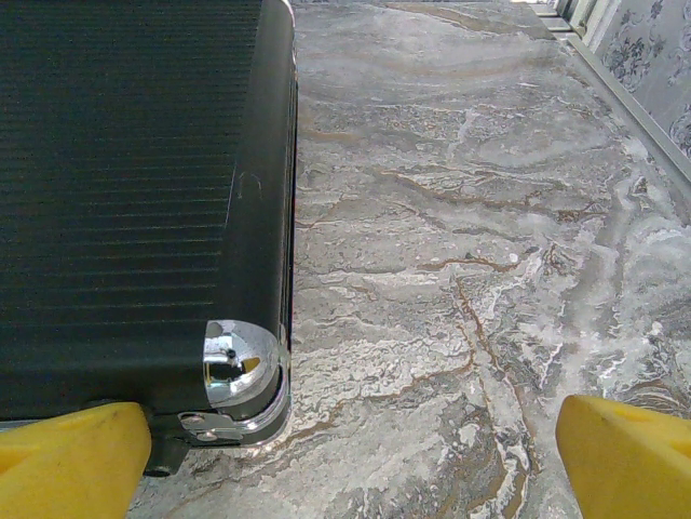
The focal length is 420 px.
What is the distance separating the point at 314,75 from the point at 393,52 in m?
0.07

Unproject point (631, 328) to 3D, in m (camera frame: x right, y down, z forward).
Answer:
(0.120, 0.029, 0.176)

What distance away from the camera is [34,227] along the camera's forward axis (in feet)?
0.37

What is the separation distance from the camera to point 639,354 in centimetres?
16.9

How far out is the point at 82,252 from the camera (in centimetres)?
10.9

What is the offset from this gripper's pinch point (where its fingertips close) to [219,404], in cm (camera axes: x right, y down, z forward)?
(-3.1, -0.1, 0.7)

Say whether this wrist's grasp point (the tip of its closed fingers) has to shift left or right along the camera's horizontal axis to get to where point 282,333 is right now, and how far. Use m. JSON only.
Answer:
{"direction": "left", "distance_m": 0.018}

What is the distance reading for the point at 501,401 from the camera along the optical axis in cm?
15.5

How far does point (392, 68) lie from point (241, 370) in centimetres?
25.9

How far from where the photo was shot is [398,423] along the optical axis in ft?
0.49

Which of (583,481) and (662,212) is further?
(662,212)

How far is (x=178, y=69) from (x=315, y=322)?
0.11 m

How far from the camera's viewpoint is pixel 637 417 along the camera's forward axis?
77 mm

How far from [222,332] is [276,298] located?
0.060ft

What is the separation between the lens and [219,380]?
0.318 ft

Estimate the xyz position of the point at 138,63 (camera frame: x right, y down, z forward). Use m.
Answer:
(-0.083, -0.078, 0.166)

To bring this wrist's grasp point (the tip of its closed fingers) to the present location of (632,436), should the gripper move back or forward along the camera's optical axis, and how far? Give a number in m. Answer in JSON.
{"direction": "back", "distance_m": 0.023}

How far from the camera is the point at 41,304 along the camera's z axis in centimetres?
9.9

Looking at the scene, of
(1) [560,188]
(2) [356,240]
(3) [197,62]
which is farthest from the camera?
(1) [560,188]

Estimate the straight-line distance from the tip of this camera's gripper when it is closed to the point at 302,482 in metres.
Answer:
0.06

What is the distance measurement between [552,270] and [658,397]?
63 mm

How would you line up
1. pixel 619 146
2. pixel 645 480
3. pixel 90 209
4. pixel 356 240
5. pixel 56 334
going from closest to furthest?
pixel 645 480 < pixel 56 334 < pixel 90 209 < pixel 356 240 < pixel 619 146

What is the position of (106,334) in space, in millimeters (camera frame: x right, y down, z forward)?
(-55, 17, 95)

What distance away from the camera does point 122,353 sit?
0.09 meters

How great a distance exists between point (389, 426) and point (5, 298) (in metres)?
0.12

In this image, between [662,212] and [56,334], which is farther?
[662,212]

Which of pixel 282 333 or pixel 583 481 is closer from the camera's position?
pixel 583 481
